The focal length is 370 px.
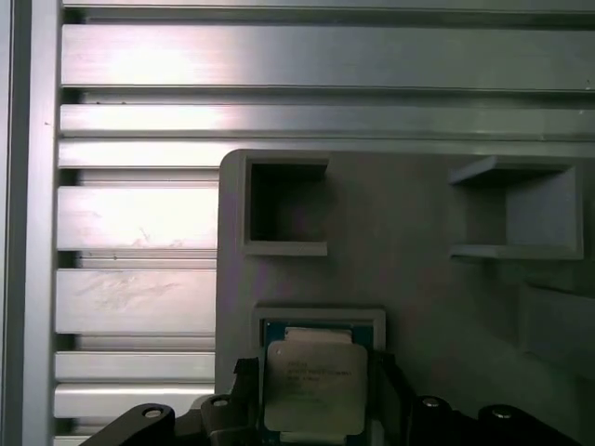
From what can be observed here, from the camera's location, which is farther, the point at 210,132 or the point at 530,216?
the point at 210,132

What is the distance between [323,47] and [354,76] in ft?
0.069

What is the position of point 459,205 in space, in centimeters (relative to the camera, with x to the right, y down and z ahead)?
(7.7, -1.0, 17.2)

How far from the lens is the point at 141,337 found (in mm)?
176

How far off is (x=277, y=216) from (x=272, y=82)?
6.7 cm

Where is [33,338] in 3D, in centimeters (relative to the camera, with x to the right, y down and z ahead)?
(-12.6, 5.4, 17.5)

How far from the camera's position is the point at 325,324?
15.5cm

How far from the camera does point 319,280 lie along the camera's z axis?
0.170 metres

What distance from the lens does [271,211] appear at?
0.559 feet

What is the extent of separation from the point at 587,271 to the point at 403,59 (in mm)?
134

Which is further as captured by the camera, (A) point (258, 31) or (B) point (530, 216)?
(A) point (258, 31)

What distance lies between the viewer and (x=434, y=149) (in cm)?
18.0

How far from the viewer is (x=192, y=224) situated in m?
0.177

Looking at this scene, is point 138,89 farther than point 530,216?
Yes

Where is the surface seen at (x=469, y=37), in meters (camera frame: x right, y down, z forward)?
(0.087, -0.094, 0.181)

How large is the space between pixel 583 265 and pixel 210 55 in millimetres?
205

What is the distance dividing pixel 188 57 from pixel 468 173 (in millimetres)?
141

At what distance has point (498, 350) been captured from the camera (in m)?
0.170

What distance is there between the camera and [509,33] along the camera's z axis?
0.182m

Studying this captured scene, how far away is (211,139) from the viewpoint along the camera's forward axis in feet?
0.587

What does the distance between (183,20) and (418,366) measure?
0.202m
